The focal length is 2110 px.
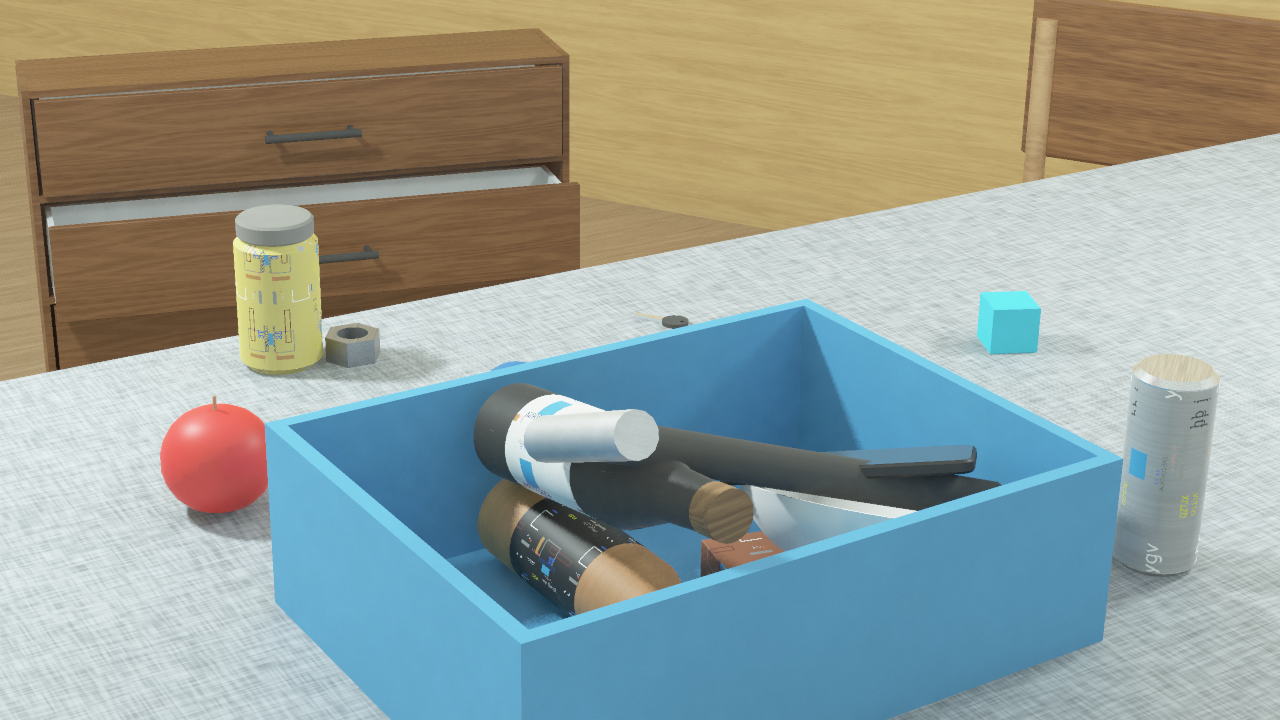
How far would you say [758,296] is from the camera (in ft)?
5.848

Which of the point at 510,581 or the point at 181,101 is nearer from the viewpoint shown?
the point at 510,581

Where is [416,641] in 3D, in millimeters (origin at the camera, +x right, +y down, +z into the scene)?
(-118, 149, 1114)

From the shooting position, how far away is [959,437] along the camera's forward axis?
1.318m

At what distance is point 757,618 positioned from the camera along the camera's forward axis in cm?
109.1

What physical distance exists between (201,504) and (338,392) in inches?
9.10

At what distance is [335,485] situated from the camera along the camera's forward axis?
116.6 cm

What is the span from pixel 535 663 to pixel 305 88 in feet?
6.280

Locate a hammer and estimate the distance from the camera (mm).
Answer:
(732,459), 1173 mm

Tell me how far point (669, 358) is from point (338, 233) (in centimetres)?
150.4

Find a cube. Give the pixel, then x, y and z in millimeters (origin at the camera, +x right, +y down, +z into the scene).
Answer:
[1008, 322], at (291, -30, 1662)

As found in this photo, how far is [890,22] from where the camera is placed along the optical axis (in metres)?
4.191

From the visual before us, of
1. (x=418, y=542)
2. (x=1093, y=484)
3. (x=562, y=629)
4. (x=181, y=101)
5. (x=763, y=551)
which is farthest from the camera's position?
(x=181, y=101)

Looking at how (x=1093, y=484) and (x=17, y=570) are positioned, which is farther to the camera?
(x=17, y=570)

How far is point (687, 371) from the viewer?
1393 millimetres

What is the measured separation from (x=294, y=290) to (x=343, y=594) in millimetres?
446

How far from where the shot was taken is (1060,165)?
4131 mm

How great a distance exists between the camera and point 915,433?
1.355 m

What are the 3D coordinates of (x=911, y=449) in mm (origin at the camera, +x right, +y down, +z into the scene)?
(163, 54, 1268)
